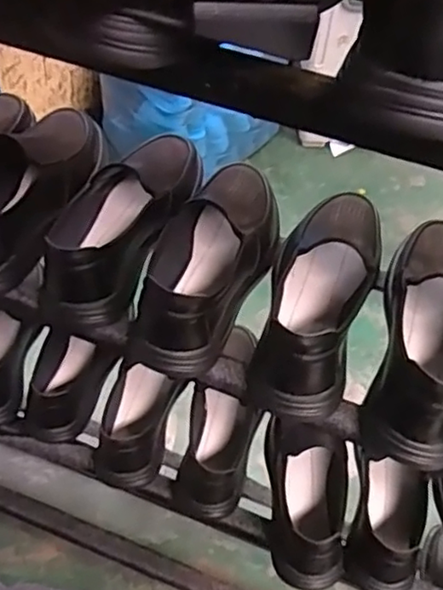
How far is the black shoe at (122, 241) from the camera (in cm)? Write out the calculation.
Opposite edges: (171, 134), (61, 324)
True size across the line of sight ≈ 22.9 cm
Size in pixels = √((171 − 61)² + (324 − 134)²) = 220 px
Focal length ≈ 630 px
Distance from the camera = focal length × true size ÷ size in pixels = 630 × 22.9 ÷ 220 = 65.6 cm
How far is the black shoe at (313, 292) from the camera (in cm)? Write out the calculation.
Opposite edges: (349, 192), (284, 415)
True size across the line of sight ≈ 22.0 cm
Size in pixels = √((349 − 284)² + (415 − 192)²) = 232 px
Distance from the camera = focal length × true size ÷ size in pixels = 630 × 22.0 ÷ 232 = 59.7 cm
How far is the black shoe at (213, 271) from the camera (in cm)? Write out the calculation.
Opposite edges: (261, 172), (146, 366)
True size across the line of sight ≈ 22.4 cm
Size in pixels = √((261 − 146)² + (366 − 172)²) = 226 px
Distance from the camera = focal length × true size ÷ size in pixels = 630 × 22.4 ÷ 226 = 62.4 cm
